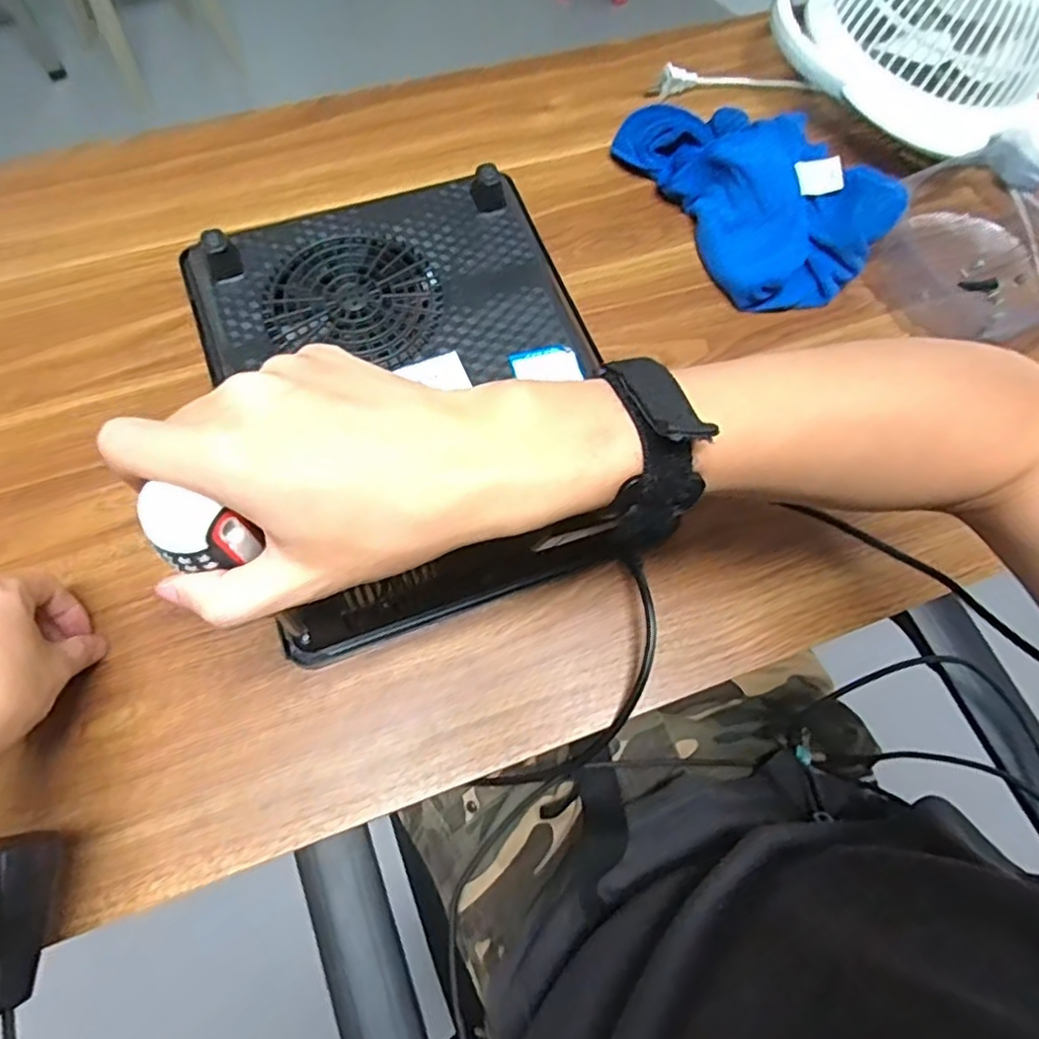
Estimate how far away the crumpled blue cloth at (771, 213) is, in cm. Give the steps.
Opposite edges: (627, 117), (861, 273)
Actual size: about 23.3 cm
Size in pixels = sqrt((861 - 627)^2 + (273 - 117)^2) = 281 px
Focal length: about 660 px
Distance from the camera = focal length * actual size / size in pixels = 660 * 23.3 / 281 = 54.7 cm
